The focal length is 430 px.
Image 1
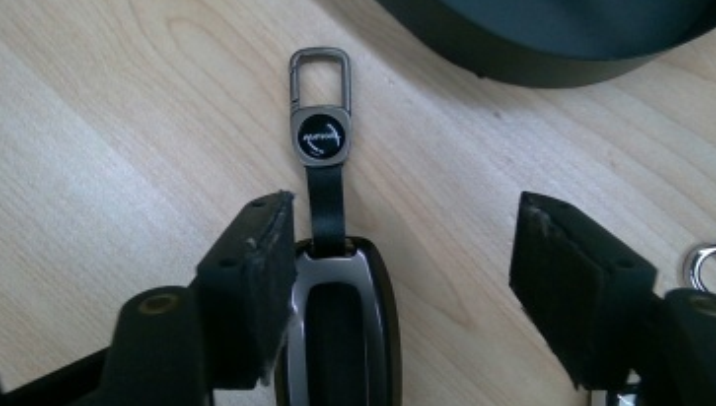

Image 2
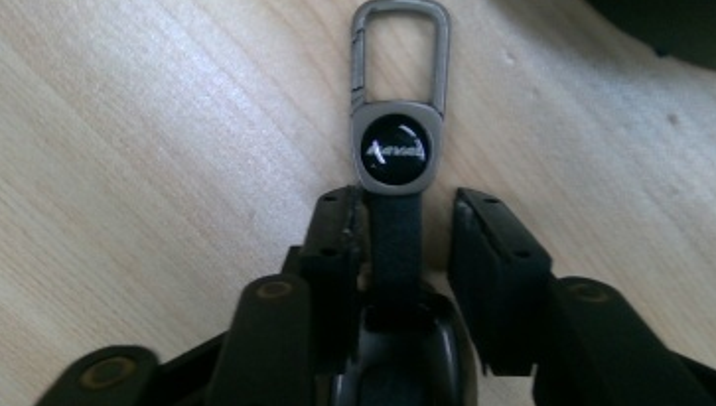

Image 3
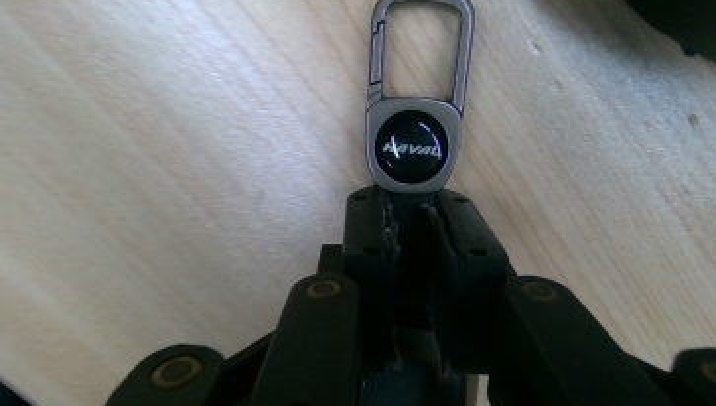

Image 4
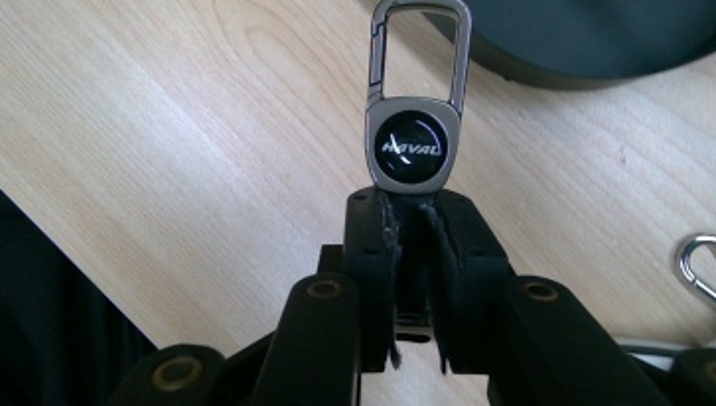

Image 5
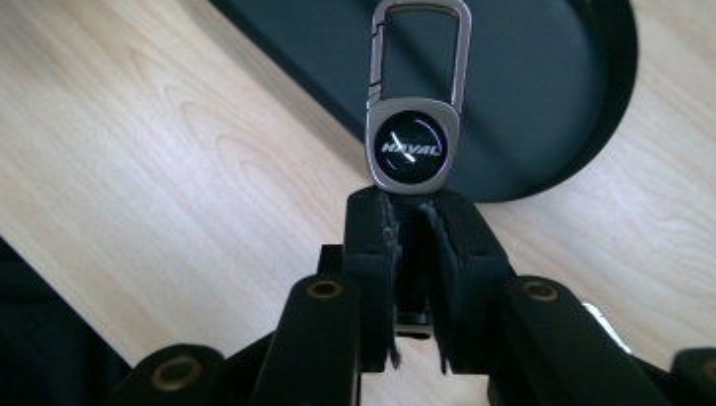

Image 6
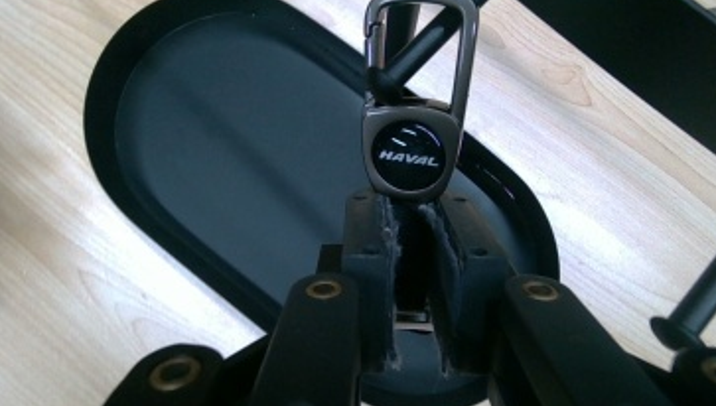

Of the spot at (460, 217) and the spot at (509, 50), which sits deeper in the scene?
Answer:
The spot at (509, 50)
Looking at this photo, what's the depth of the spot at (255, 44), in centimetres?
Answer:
27.3 cm
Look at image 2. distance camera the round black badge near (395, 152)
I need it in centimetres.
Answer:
8.1 cm
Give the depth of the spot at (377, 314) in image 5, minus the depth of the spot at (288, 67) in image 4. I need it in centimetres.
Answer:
-10.8 cm
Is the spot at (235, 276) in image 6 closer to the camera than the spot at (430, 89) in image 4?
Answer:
Nope
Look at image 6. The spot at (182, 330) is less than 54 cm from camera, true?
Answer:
Yep
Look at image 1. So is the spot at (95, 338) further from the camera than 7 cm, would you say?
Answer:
Yep
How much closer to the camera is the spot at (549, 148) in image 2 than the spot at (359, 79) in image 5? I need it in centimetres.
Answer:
15.0 cm
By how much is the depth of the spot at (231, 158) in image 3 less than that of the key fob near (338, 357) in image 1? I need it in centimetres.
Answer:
2.5 cm
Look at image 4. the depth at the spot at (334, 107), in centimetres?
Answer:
18.7 cm
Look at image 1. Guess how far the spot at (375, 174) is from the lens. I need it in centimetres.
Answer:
15.3 cm
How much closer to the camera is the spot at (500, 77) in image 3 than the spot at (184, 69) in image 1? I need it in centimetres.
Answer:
5.7 cm
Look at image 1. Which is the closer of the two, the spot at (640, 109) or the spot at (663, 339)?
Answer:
The spot at (663, 339)
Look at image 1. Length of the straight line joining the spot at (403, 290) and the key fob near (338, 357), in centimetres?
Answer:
3.4 cm
